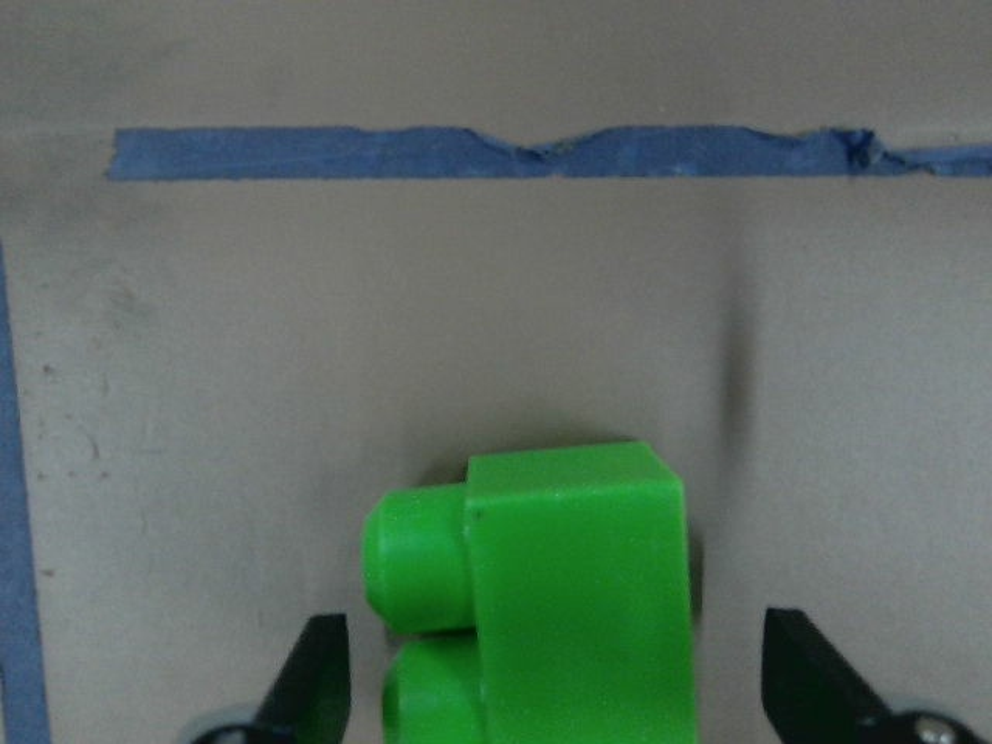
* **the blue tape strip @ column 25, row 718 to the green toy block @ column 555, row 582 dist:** 13.0 cm
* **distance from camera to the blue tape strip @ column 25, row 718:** 16.2 cm
